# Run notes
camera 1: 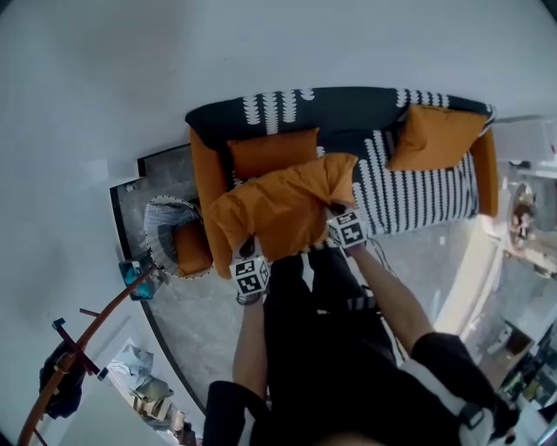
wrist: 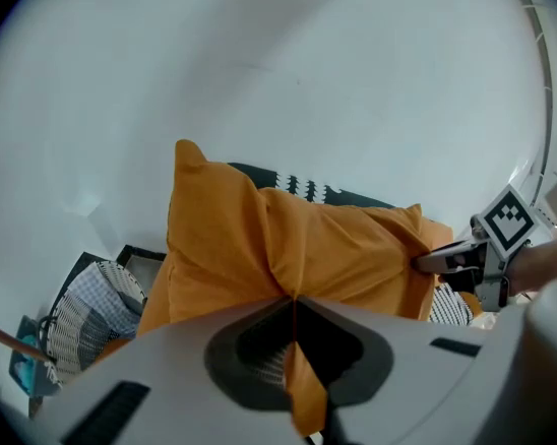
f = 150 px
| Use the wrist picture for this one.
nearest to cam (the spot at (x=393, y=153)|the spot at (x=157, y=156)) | the spot at (x=157, y=156) |
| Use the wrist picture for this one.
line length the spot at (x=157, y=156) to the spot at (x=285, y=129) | 0.382 metres |
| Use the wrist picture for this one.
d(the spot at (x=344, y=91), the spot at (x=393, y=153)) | 0.285 metres |
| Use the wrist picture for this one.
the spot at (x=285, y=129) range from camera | 0.388 metres |
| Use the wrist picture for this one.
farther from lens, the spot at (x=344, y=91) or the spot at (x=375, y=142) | the spot at (x=375, y=142) |
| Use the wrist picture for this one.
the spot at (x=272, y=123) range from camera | 0.374 metres |
